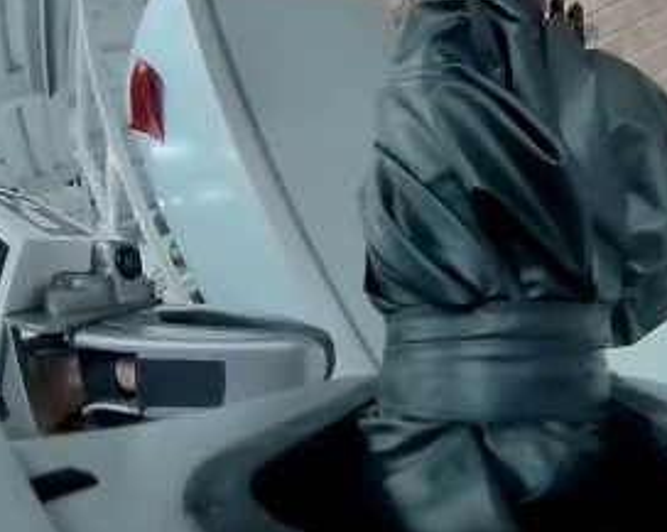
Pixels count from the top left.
**Question:** Give the 3D distance separating the surface at <503, 444> and the black folded umbrella at <513, 172>. (in cm) Round it. Spell it out.
**Answer:** six centimetres

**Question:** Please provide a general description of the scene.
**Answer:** A bundle of dark, shiny, creased material, bound by a wide band, stands on the right and rises from a dark opening with a pale surround. On the left are a tall, pale curved panel with a red patch and some grey and white equipment with a rounded part. Part of a brick-like surface is visible at the upper right.

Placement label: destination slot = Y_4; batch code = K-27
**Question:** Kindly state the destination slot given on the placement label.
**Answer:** The destination slot is Y_4.

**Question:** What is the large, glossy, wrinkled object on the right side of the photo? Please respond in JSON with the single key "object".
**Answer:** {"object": "gathered, folded material bound by a band, resembling a folded umbrella"}

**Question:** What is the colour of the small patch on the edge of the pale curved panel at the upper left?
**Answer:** Red

**Question:** How far from the camera would you say the surface at <457, 297> is? (in cm) Round it. Spell it out.
**Answer:** seven centimetres

